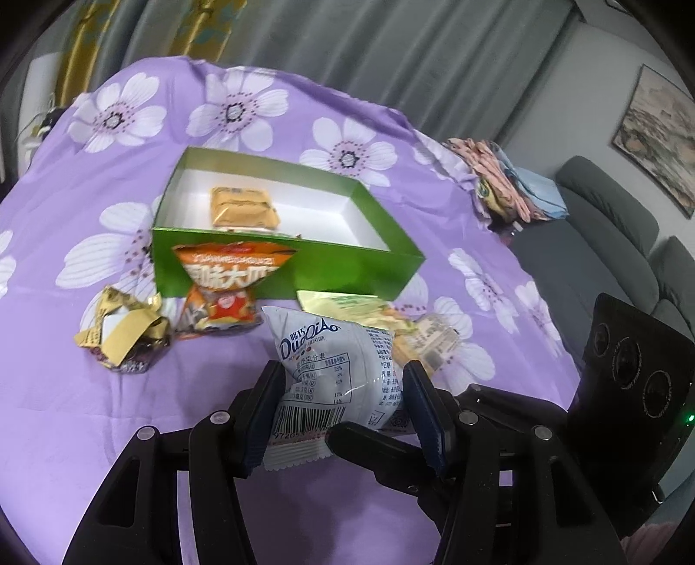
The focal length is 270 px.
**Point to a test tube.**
not in this picture

**ok so point (459, 116) and the gold wrapper, which one is further away from the camera in this shot**
point (459, 116)

**How far away does the orange seed bag sit from the point where this was shot? A rough figure will do.**
approximately 15 cm

